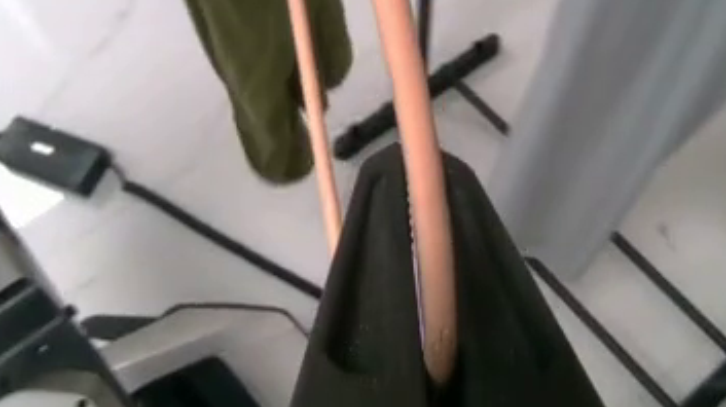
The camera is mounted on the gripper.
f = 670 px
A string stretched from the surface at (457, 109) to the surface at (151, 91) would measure 626 millimeters.
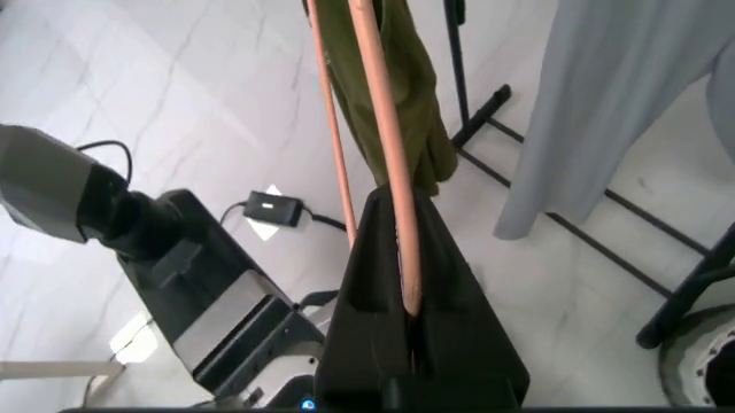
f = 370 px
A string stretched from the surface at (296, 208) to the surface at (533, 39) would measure 999 millimeters.
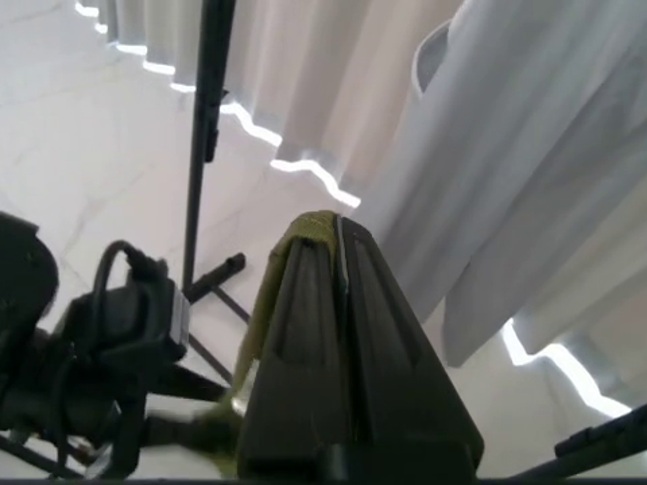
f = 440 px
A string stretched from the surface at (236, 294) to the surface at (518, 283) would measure 745 millimeters.
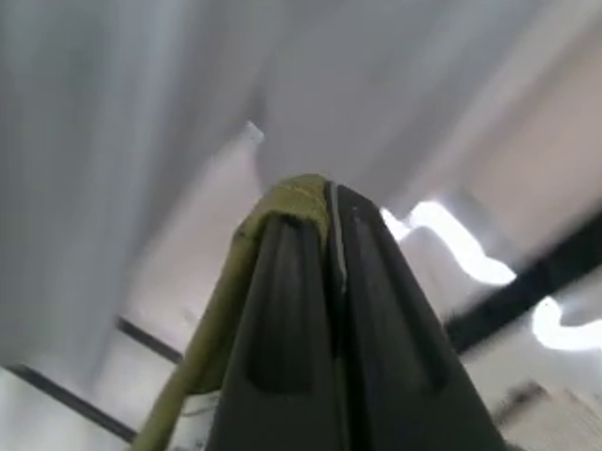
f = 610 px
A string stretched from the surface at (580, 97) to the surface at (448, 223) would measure 382 millimeters.
